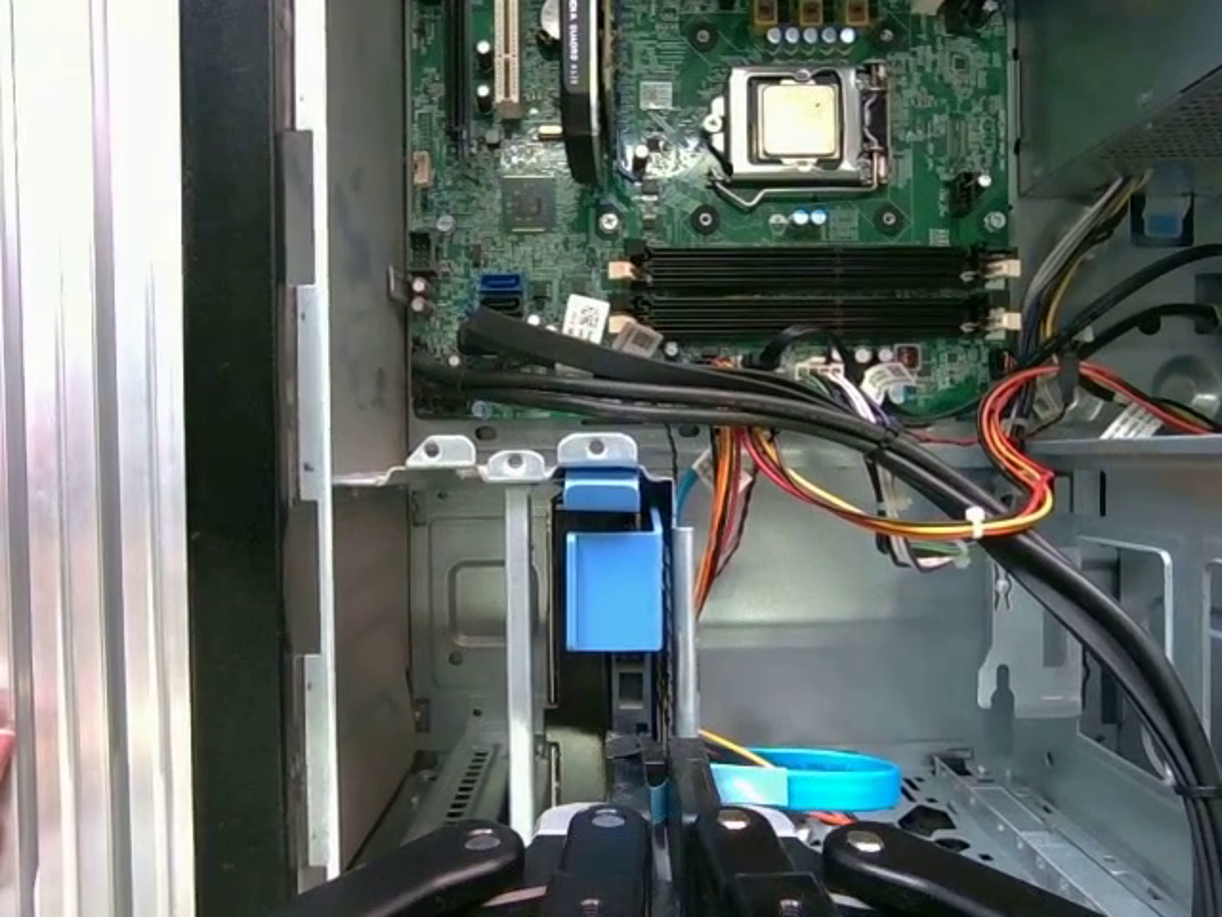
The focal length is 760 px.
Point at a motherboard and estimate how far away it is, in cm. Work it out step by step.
Pixel: (669, 180)
Edge pixels: (409, 206), (1009, 206)
Apparent size = 1009 - 409 = 600 px
True size ≈ 24.5 cm
Depth = focal length · true size / apparent size = 760 · 24.5 / 600 = 31.0 cm
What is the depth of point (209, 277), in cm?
14.8
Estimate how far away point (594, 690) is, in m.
0.17
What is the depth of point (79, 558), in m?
0.32
